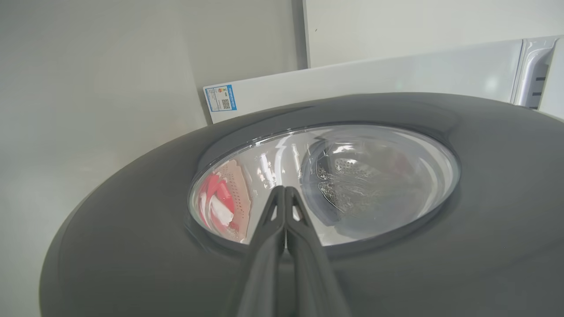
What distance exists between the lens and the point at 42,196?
323 millimetres

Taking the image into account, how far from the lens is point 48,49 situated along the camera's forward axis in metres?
0.313
